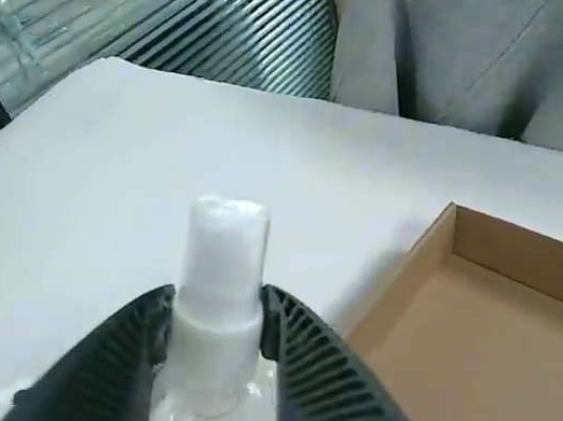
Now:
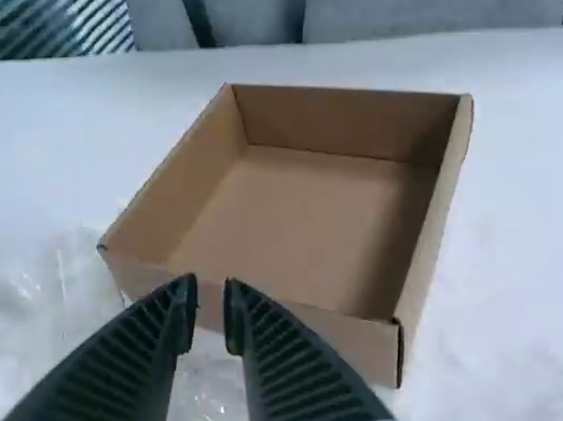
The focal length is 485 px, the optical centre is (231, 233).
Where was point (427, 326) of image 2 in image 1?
out of view
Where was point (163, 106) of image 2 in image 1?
[346, 163]
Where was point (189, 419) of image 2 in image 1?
out of view
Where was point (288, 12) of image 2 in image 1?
[514, 109]
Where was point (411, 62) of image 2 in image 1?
out of view
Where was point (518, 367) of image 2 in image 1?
out of view
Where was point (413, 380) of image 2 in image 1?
out of view
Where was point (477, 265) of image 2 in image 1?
out of view
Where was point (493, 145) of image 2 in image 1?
out of view
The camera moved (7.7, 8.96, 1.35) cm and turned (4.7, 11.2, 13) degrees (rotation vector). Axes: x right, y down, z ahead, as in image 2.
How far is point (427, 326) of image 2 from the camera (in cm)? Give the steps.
Match in image 1: out of view, so can't triangulate
Depth by eye ≈ 25.8 cm
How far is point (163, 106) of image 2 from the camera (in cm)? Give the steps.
Match in image 1: (346, 163)
Lens distortion: small
Without the rotation = (346, 163) rotated by (-4.7, -11.2, -13) degrees = (236, 191)
Shift in y = 191 − 106 = 85 px
Pixels from centre = 191 − 233 = -42 px
Depth = (focal length × move down − pixels from centre × move ahead) / shift = (485 × 8.96 − (-42) × 1.35) / 85 = (4345.6 − (-56.7)) / 85 = 4402.3 / 85 = 51.8 cm
